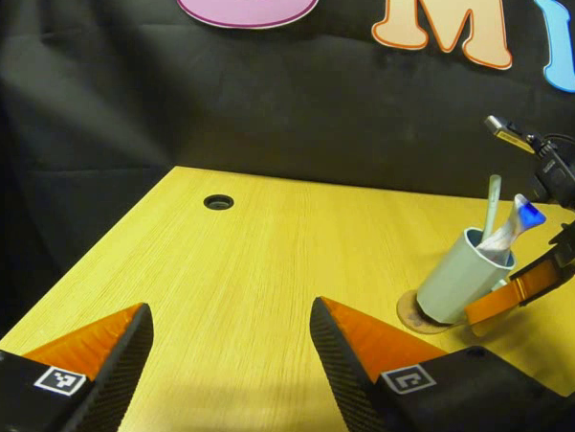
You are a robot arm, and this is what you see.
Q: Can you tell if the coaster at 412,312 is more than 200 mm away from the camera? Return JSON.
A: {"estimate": true}
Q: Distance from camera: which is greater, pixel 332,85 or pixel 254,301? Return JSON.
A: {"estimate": "pixel 332,85"}
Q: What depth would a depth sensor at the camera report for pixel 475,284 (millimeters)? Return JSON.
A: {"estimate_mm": 280}
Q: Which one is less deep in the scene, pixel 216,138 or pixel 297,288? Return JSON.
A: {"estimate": "pixel 297,288"}
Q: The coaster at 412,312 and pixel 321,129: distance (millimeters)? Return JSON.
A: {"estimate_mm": 408}
